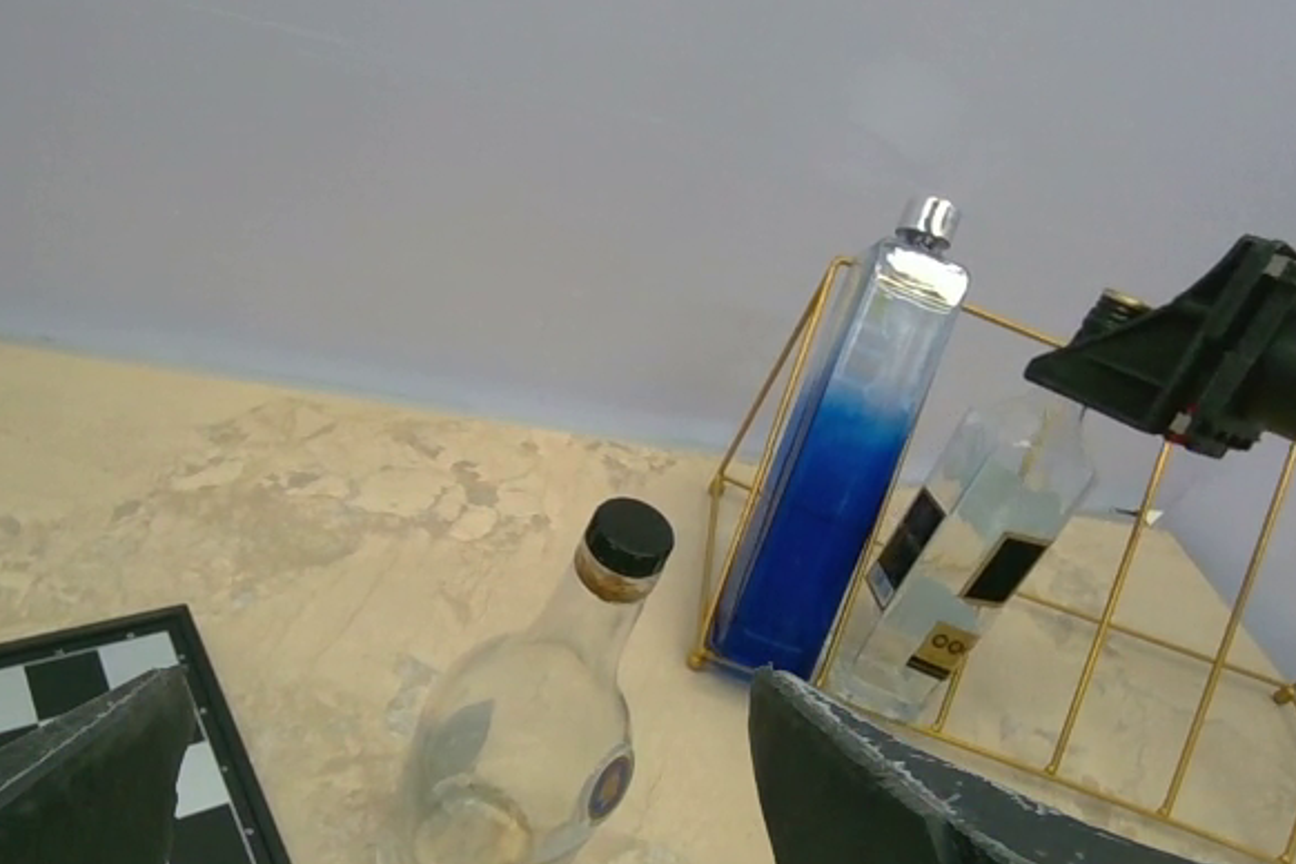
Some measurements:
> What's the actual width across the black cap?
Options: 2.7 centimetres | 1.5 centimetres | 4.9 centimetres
2.7 centimetres
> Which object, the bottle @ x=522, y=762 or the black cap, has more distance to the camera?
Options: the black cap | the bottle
the bottle
